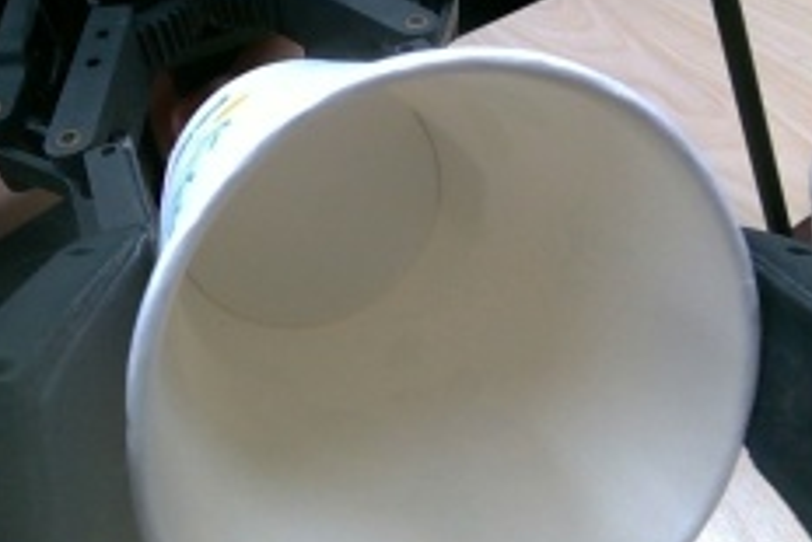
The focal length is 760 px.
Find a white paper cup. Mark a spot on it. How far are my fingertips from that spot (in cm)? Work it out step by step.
Where the fingertips would meet: at (419, 267), depth ~ 11.2 cm
White paper cup: at (446, 361), depth ~ 12.7 cm
Ahead = object depth - fingertip depth = 12.7 - 11.2 = 1.5 cm
Right of the fingertips ~ 0.6 cm
Down from the fingertips ~ 1.7 cm
Total distance = sqrt(ahead**2 + right**2 + down**2) = sqrt(1.5**2 + 0.6**2 + 1.7**2) = 2.3 cm
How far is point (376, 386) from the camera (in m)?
0.128
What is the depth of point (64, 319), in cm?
7.3
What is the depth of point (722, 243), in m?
0.081
